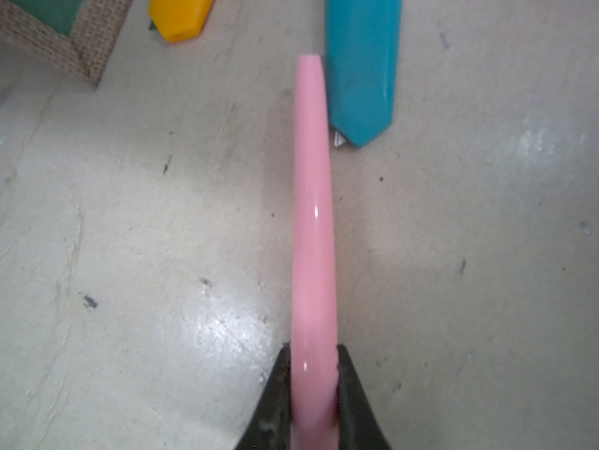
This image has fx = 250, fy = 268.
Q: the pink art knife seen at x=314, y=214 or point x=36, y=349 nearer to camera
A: The pink art knife seen at x=314, y=214
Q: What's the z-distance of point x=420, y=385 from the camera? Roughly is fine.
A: Around 97 mm
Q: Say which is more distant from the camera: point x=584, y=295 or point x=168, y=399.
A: Point x=168, y=399
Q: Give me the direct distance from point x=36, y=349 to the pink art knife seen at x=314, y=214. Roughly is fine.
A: Around 143 mm
